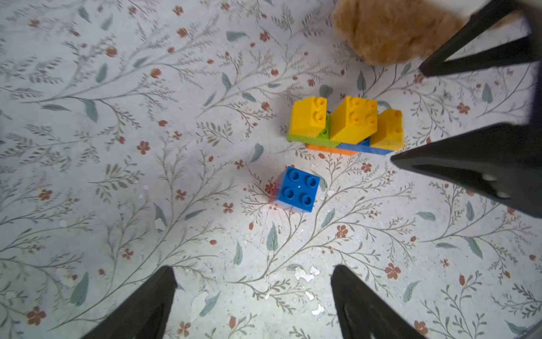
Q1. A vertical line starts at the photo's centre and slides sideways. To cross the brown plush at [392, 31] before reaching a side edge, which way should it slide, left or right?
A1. right

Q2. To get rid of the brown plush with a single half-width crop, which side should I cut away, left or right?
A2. right

